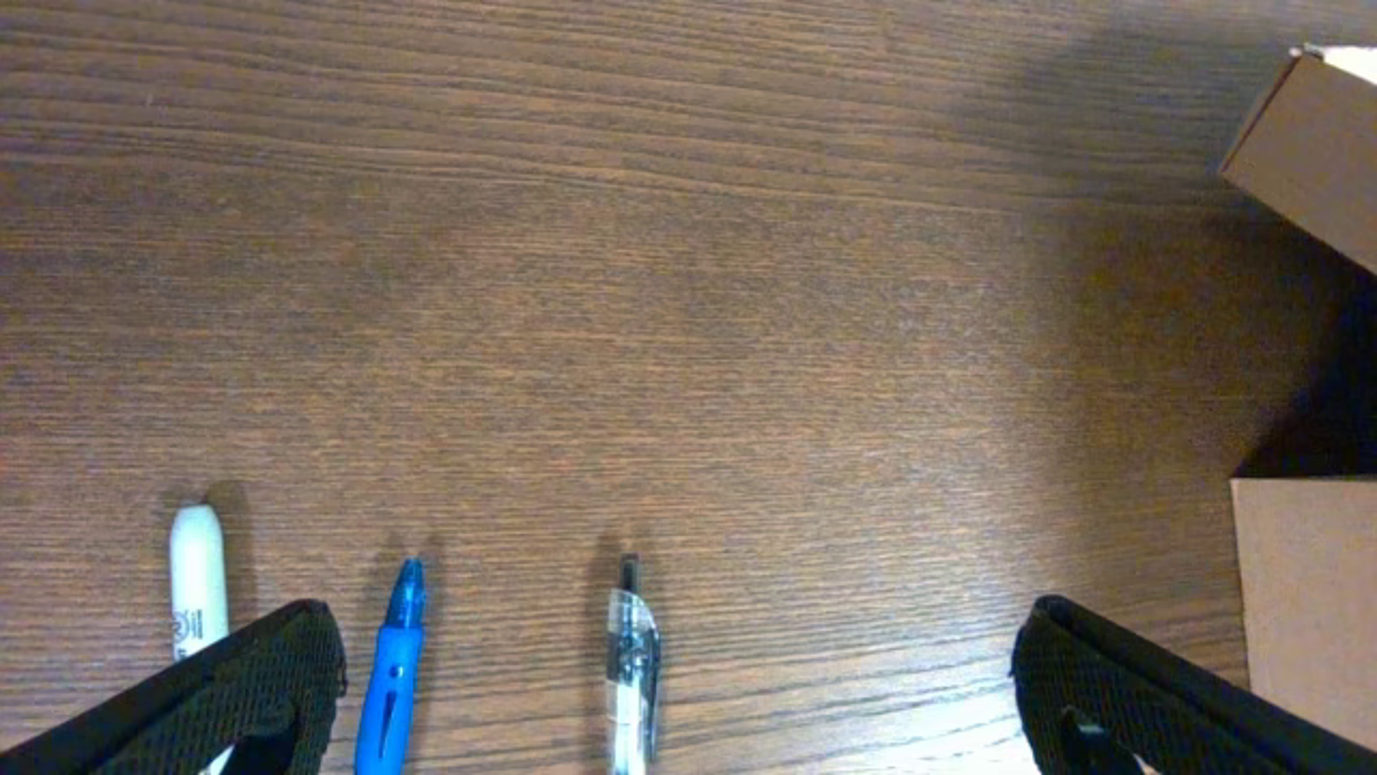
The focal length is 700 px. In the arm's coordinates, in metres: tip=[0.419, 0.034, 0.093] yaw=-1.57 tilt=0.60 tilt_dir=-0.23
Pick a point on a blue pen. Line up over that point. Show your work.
Blue pen: at (384, 724)
Where the gripper would land: (630, 554)
Gap right in the picture ≈ -0.060 m
Gap up in the picture ≈ -0.040 m
Picture right, in the arm's axes = (cos(yaw), sin(yaw)) = (cos(-1.57), sin(-1.57)) = (0.001, -1.000)
Picture up, in the arm's axes = (-sin(yaw), cos(yaw)) = (1.000, 0.001)
Move = gap right * picture right + gap up * picture up = -0.060 * (0.001, -1.000) + (-0.040) * (1.000, 0.001) = (-0.040, 0.060) m
Goal = tip + move = (0.419, 0.034) + (-0.040, 0.060) = (0.379, 0.094) m
Distance to move = sqrt((-0.040)^2 + 0.060^2) = 0.072 m
Lined up to begin with (within 0.02 m)? 0.072 >= 0.02, so no
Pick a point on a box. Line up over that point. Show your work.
Box: at (1302, 153)
Where the gripper would land: (630, 554)
Gap right in the picture ≈ 0.194 m
Gap up in the picture ≈ 0.117 m
Picture right, in the arm's axes = (cos(yaw), sin(yaw)) = (cos(-1.57), sin(-1.57)) = (0.001, -1.000)
Picture up, in the arm's axes = (-sin(yaw), cos(yaw)) = (1.000, 0.001)
Move = gap right * picture right + gap up * picture up = 0.194 * (0.001, -1.000) + 0.117 * (1.000, 0.001) = (0.117, -0.194) m
Goal = tip + move = (0.419, 0.034) + (0.117, -0.194) = (0.536, -0.160) m
Distance to move = sqrt(0.117^2 + (-0.194)^2) = 0.227 m
Lined up to begin with (within 0.02 m)? 0.227 >= 0.02, so no
